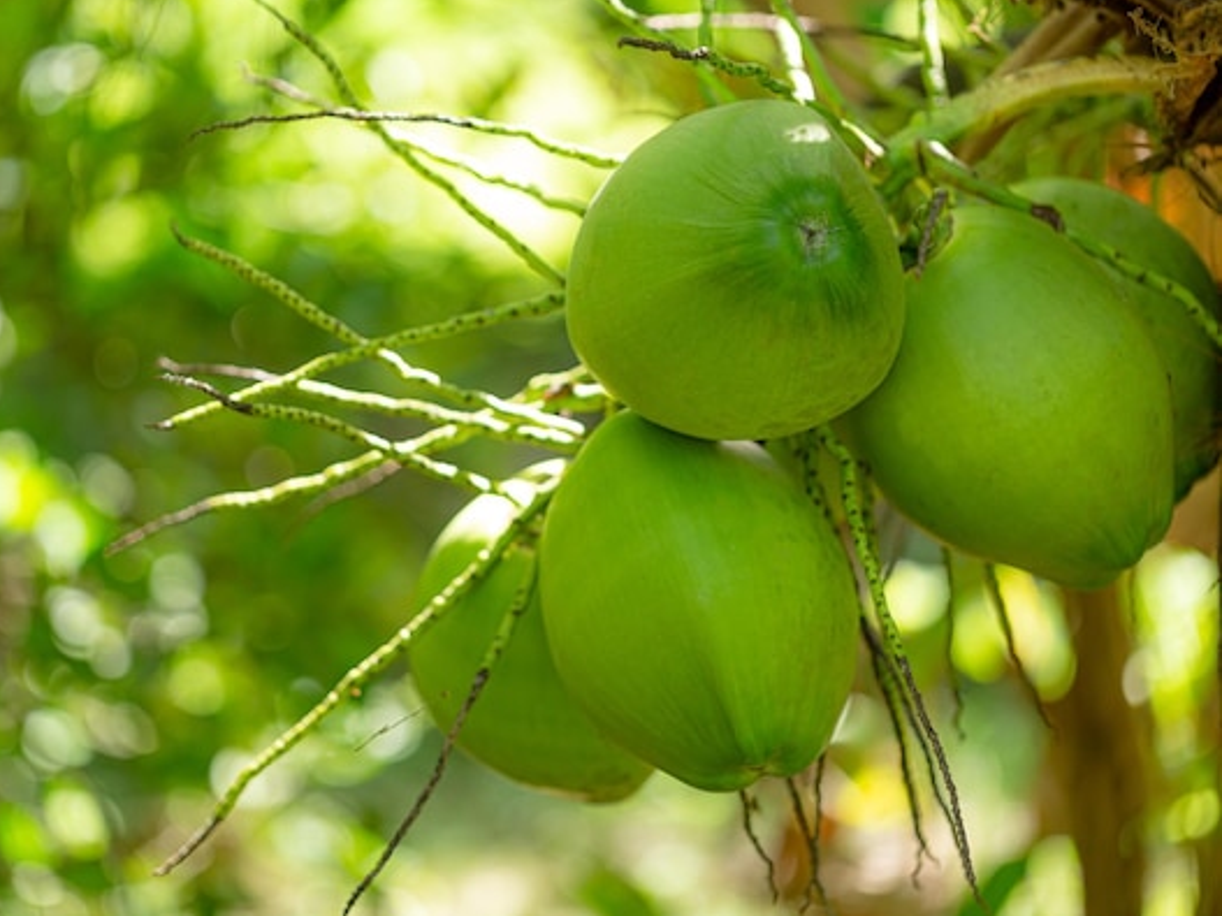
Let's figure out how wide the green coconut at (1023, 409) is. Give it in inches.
6.1 inches.
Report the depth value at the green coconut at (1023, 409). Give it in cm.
134.4 centimetres.
